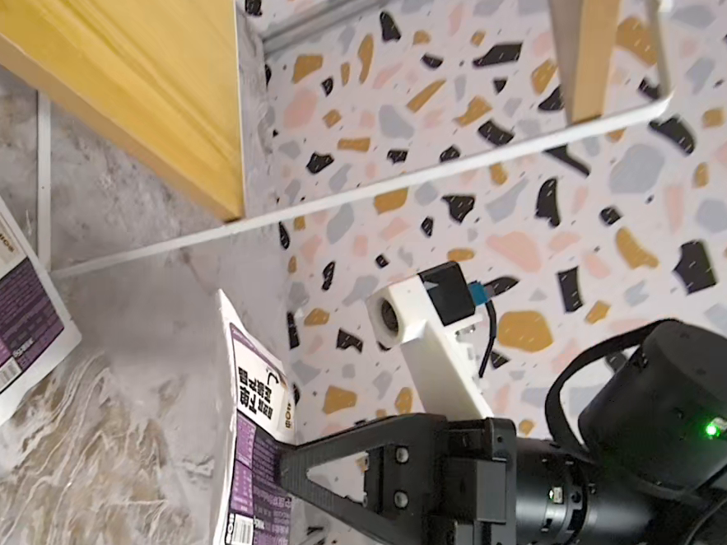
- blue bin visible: NO
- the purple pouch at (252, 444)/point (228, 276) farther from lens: point (228, 276)
